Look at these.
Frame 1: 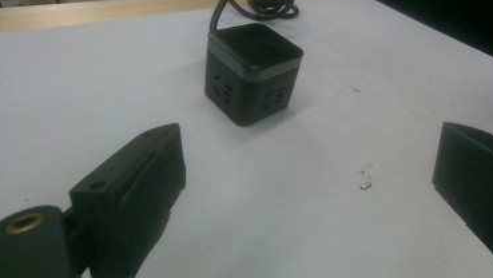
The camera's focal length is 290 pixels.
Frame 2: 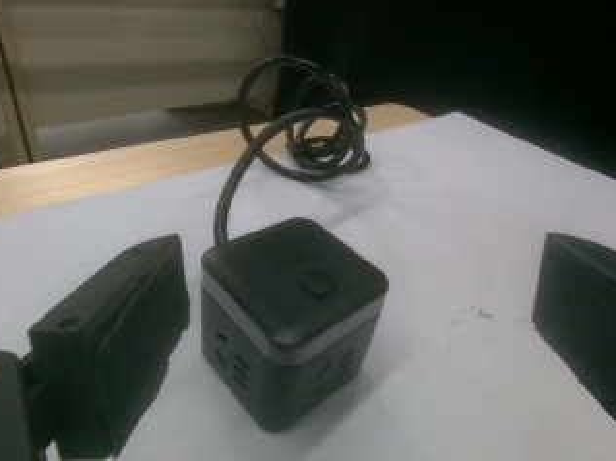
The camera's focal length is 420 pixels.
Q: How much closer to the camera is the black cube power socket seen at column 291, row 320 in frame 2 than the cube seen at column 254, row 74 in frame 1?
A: 6 cm.
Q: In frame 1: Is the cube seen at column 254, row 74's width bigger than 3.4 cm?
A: Yep.
